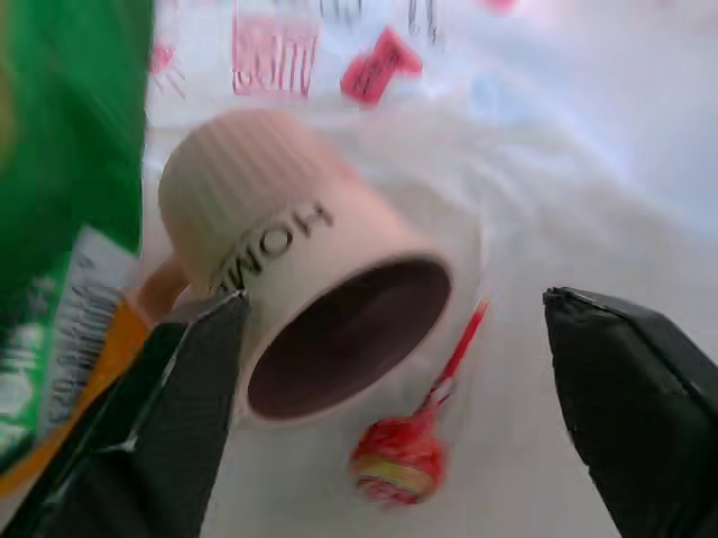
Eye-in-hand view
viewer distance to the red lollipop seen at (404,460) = 14.3 cm.
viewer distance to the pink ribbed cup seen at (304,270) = 10.9 cm.
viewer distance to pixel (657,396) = 6.3 cm.
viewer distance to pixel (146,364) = 6.5 cm.
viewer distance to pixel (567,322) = 8.7 cm.
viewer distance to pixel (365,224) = 11.9 cm.
